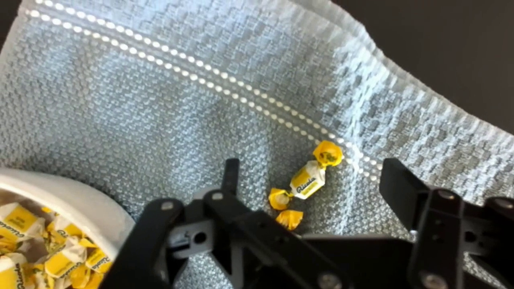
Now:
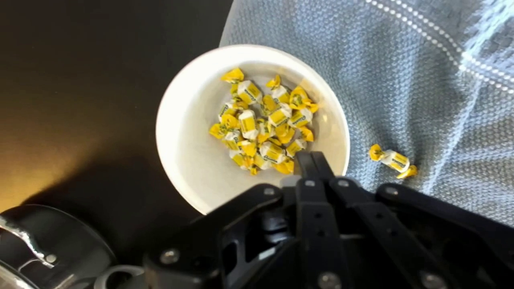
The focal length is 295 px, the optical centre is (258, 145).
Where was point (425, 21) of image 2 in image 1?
[272, 100]
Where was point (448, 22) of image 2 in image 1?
[299, 100]
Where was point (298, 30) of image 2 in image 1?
[100, 119]
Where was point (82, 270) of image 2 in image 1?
out of view
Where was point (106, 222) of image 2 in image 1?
out of view
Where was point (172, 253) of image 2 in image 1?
on the gripper
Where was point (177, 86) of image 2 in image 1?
out of view
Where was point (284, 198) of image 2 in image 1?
on the gripper
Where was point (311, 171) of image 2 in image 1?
on the gripper
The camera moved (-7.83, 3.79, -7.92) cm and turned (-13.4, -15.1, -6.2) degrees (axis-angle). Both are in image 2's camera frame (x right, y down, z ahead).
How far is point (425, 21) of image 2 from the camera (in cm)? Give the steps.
Same point in image 1: (272, 100)
Lens distortion: small
Without the rotation = (272, 100) rotated by (13.4, 15.1, 6.2) degrees = (366, 27)
Parallax in x = 366 - 425 = -59 px
Pixels from centre = 366 - 258 = 108 px
Depth = (focal length × move right - pixels from centre × move ahead) / parallax = (295 × (-7.83) - 108 × (-7.92)) / (-59) = (-2309.85 - (-855.36)) / (-59) = -1454.49 / (-59) = 24.7 cm
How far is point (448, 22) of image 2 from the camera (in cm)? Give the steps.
Same point in image 1: (299, 100)
Lens distortion: small
Without the rotation = (299, 100) rotated by (13.4, 15.1, 6.2) degrees = (399, 28)
Parallax in x = 399 - 448 = -49 px
Pixels from centre = 399 - 258 = 141 px
Depth = (focal length × move right - pixels from centre × move ahead) / parallax = (295 × (-7.83) - 141 × (-7.92)) / (-49) = (-2309.85 - (-1116.72)) / (-49) = -1193.13 / (-49) = 24.3 cm
